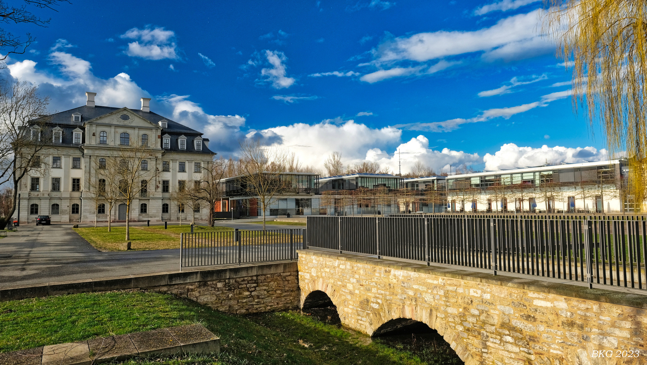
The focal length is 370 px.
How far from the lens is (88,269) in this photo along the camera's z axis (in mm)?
11891

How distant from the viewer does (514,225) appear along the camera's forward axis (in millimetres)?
7090

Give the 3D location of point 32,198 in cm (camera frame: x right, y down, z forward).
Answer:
(-3691, 199, 4725)

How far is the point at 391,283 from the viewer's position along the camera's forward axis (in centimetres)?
888

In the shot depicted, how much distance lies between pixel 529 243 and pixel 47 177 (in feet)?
185

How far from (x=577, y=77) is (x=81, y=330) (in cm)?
959

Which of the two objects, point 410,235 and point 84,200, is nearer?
point 410,235

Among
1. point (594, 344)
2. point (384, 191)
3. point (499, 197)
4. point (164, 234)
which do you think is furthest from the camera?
point (384, 191)

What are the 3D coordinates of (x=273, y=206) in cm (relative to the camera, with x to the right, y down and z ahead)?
(-793, 378, 5916)

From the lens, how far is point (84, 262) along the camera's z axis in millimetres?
13625

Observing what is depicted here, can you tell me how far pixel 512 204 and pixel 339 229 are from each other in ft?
142

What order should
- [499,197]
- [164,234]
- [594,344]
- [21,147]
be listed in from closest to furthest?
[594,344], [21,147], [164,234], [499,197]

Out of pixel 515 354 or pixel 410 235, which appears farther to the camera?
pixel 410 235

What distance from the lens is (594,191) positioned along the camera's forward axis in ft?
129

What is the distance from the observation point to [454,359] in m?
8.39

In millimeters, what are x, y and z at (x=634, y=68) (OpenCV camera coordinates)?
(4960, -1821, 5938)

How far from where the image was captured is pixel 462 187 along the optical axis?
5328 cm

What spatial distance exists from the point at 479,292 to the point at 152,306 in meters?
6.76

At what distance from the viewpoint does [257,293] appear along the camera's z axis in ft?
38.3

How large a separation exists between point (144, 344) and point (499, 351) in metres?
5.82

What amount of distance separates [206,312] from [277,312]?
10.8 ft

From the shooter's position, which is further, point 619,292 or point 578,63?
point 578,63

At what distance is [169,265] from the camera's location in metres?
12.5
